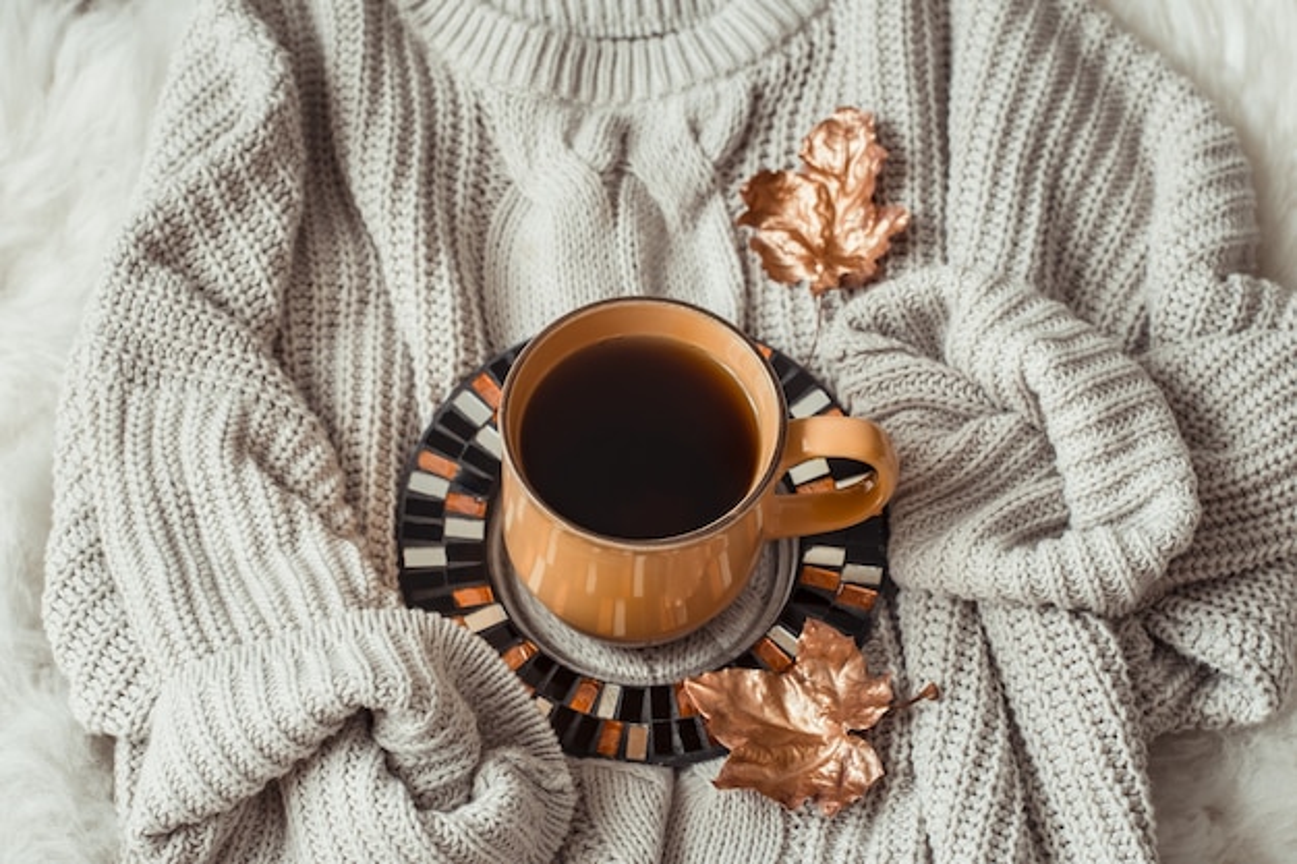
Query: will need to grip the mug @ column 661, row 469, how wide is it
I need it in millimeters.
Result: 125 mm
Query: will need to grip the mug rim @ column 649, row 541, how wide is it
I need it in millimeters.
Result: 87 mm
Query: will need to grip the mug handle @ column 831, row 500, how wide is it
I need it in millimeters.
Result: 37 mm
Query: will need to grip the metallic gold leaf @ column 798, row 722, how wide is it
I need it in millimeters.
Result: 75 mm
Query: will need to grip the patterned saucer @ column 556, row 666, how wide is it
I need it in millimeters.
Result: 159 mm
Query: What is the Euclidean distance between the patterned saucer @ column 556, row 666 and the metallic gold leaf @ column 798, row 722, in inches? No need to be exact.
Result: 3 in
